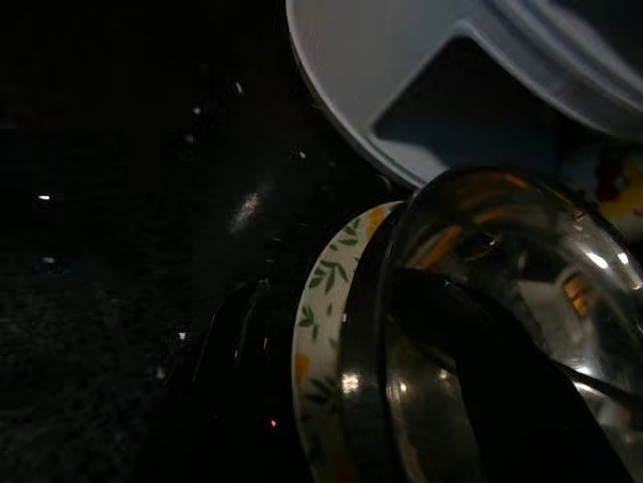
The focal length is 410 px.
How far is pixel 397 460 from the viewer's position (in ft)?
0.267

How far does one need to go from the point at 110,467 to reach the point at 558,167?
0.312m

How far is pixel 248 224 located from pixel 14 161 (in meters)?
0.096

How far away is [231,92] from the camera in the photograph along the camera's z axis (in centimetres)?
22.2

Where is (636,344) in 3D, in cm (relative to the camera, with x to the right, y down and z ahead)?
(11.4, 4.1, 14.5)

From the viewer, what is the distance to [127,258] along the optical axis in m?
0.162

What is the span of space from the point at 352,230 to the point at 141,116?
11.4 centimetres

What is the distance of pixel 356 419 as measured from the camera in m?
0.087

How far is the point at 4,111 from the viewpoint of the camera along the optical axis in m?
0.166

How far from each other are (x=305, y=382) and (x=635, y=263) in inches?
5.15

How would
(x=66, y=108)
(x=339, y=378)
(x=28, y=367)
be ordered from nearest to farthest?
(x=339, y=378), (x=28, y=367), (x=66, y=108)

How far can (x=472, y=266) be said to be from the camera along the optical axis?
147 millimetres

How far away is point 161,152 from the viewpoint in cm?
18.8

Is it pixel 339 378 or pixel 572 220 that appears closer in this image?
pixel 339 378

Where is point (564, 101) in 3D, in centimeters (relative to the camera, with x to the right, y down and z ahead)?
(9.8, -5.3, 16.4)

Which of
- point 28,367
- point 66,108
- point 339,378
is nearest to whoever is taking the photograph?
point 339,378

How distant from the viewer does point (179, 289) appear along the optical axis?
0.165 meters

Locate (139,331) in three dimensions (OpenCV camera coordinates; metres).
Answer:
(-0.070, 0.038, 0.152)

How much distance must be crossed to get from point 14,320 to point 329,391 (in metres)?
0.115

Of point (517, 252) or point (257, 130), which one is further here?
point (257, 130)

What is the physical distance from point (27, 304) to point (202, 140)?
10.3cm

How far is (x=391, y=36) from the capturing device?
17.9cm
